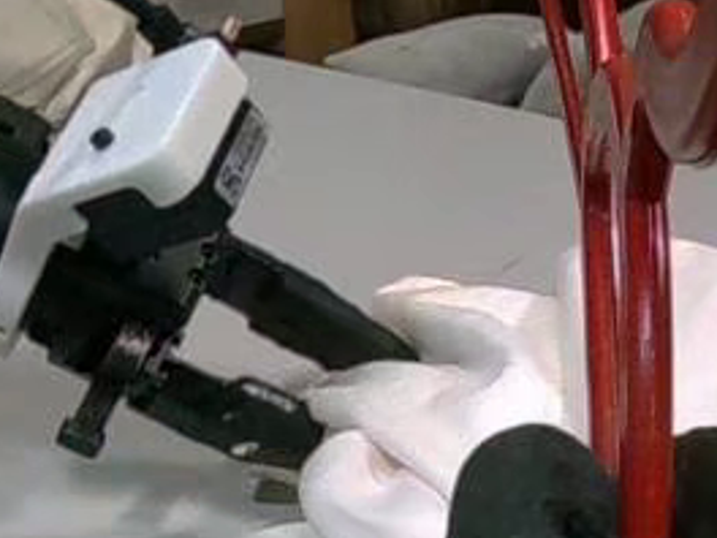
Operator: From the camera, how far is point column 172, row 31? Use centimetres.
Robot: 29.8 centimetres.
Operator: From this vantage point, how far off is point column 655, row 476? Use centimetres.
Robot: 7.7 centimetres.
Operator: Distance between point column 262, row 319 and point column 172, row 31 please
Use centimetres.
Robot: 8.8 centimetres.
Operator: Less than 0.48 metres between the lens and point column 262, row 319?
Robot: Yes.
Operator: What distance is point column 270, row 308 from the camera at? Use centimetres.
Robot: 33.8 centimetres.
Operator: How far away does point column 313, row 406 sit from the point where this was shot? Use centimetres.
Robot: 32.1 centimetres.
